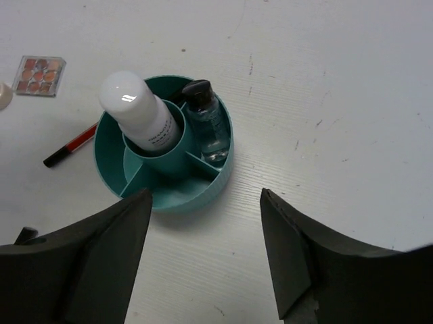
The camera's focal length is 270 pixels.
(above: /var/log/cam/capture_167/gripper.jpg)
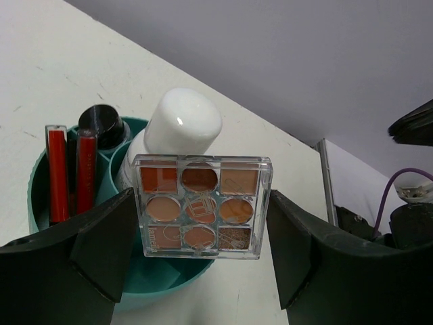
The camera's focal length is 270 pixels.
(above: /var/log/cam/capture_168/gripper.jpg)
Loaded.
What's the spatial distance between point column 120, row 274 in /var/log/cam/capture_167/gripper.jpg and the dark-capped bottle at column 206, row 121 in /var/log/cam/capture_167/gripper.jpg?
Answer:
Approx. 19.9 centimeters
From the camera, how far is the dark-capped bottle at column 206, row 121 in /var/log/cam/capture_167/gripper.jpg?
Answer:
Approx. 27.8 centimeters
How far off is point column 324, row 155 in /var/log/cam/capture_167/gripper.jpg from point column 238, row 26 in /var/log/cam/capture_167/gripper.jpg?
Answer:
Approx. 24.4 centimeters
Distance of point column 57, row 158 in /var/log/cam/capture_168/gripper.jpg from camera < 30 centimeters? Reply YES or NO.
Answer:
YES
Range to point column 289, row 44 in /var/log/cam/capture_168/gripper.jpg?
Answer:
Approx. 47.8 centimeters
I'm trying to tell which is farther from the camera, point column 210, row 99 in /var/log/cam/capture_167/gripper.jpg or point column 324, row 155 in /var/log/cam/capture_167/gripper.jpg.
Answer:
Point column 324, row 155 in /var/log/cam/capture_167/gripper.jpg
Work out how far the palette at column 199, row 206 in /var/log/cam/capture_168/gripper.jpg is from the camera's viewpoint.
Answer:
Approx. 14.0 centimeters
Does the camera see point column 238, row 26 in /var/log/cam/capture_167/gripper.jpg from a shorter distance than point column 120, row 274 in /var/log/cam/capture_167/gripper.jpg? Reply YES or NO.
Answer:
NO
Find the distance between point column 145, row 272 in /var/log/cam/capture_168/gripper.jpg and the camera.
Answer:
Approx. 24.3 centimeters
